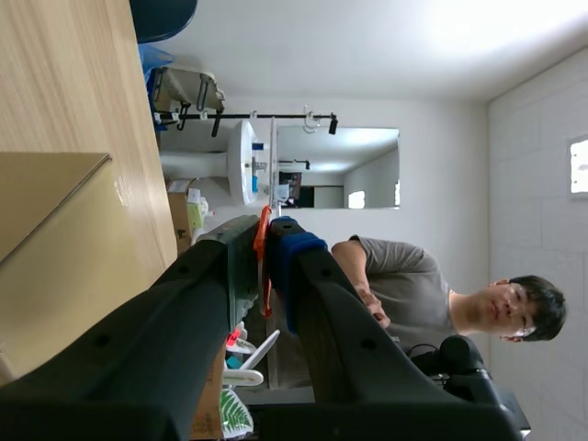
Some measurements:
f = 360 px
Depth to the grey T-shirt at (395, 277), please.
110 cm
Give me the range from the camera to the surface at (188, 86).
207 cm
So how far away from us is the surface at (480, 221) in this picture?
272 cm
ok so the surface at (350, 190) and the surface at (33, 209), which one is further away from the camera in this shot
the surface at (350, 190)
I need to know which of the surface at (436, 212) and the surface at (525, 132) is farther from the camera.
the surface at (436, 212)
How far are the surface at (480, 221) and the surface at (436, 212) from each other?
35 cm
